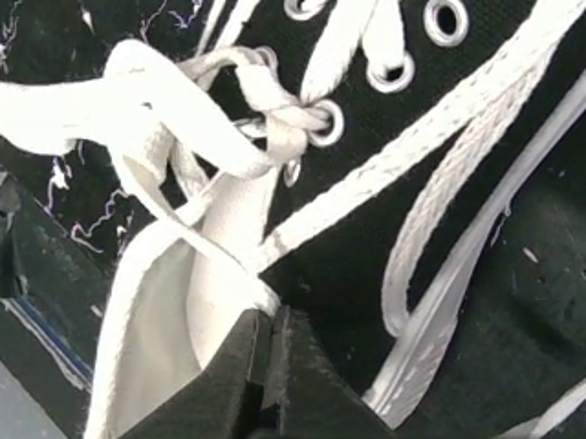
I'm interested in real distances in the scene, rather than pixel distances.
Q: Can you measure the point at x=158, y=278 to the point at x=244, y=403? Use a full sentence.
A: The estimated distance from the point at x=244, y=403 to the point at x=158, y=278 is 9.0 cm.
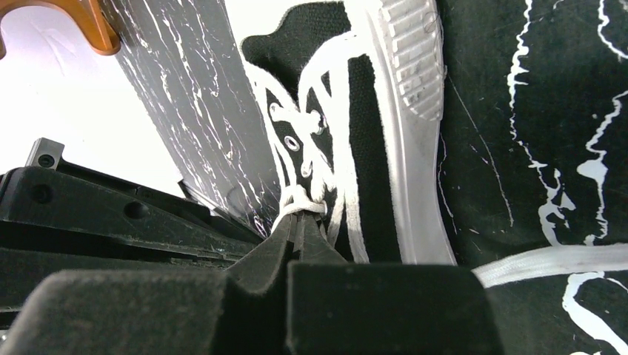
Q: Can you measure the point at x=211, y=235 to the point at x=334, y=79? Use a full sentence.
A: The estimated distance from the point at x=334, y=79 to the point at x=211, y=235 is 9.0 cm.
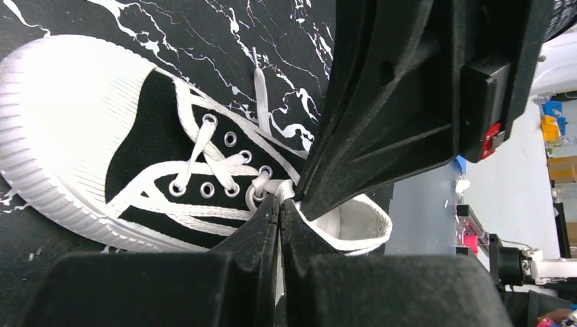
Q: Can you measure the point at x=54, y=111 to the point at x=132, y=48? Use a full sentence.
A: The estimated distance from the point at x=132, y=48 to the point at x=54, y=111 is 8.2 cm.
